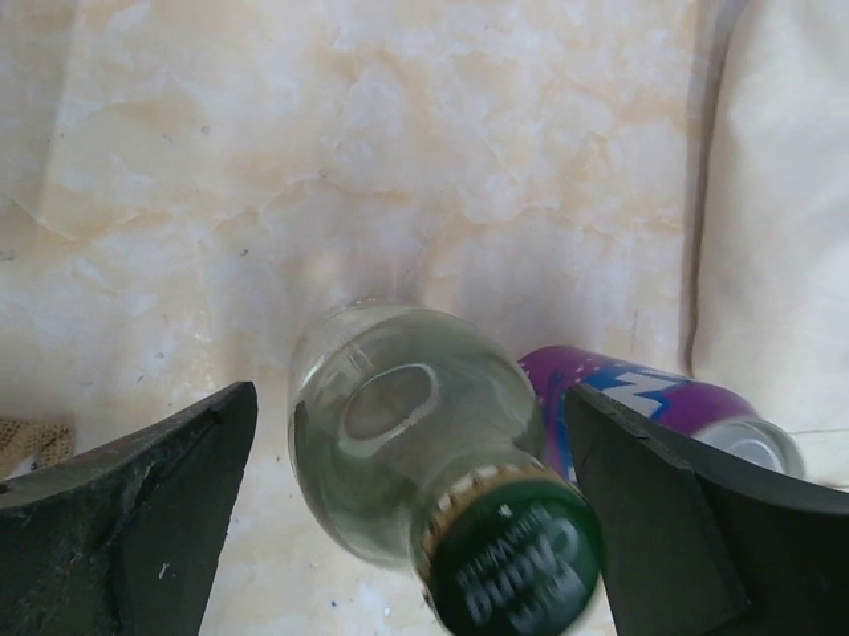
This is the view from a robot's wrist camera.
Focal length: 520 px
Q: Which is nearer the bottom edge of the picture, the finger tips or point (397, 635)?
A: Point (397, 635) is nearer the bottom of the picture than the finger tips.
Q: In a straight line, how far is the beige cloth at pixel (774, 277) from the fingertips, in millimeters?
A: Around 195 mm to the beige cloth at pixel (774, 277).
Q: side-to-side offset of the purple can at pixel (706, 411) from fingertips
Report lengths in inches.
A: I'd say 3.4 in to the right.
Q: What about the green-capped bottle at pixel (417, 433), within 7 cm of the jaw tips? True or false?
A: True
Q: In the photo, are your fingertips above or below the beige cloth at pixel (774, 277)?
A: The fingertips appear below the beige cloth at pixel (774, 277) in the photo.
